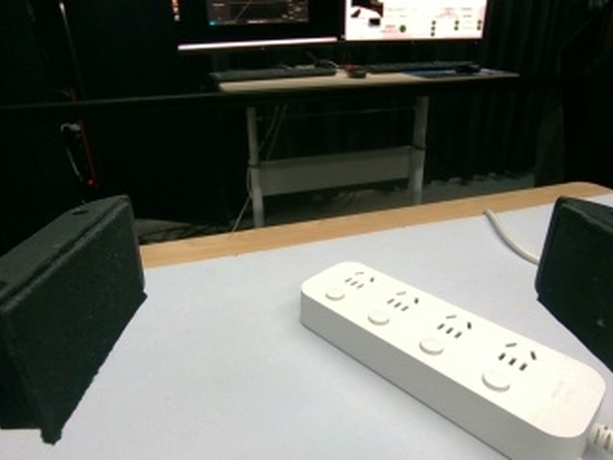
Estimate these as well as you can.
I'd like to know which is nearer the camera: point (56, 135) or point (100, 150).
point (56, 135)
Which one's nearer, point (345, 211) or point (213, 368)?
point (213, 368)
Compute the depth of point (510, 100) in camera coordinates. [feet] A rough figure will do. Leave out the unit.
9
Now find how far point (213, 368) is from point (56, 135). [feet] A rough figure will do. Leave out the unit.
4
distance from point (100, 150) to point (489, 386), in feet? A rough figure will do. Leave out the unit.
7
For point (50, 110) and point (489, 386), whose distance to the camera is larger?
point (50, 110)
